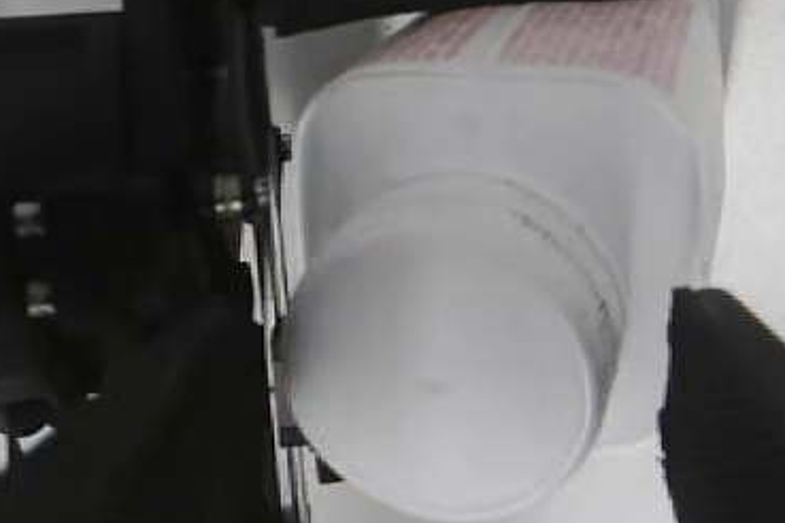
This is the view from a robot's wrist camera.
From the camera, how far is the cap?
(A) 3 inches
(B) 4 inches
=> B
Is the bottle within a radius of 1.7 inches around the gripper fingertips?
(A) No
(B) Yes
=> B
